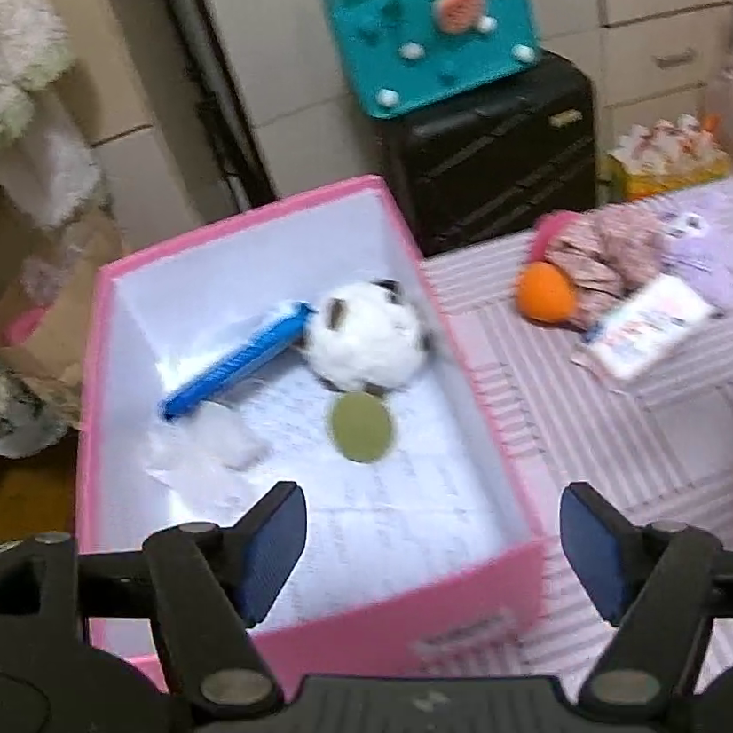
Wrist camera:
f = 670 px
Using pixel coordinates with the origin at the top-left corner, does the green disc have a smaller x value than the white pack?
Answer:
yes
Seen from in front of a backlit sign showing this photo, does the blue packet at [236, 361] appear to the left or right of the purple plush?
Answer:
left
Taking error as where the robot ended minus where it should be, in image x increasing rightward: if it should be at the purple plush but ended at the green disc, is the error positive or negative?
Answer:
negative
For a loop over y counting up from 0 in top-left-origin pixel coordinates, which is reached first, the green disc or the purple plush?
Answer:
the purple plush
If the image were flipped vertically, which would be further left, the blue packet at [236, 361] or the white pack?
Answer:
the blue packet
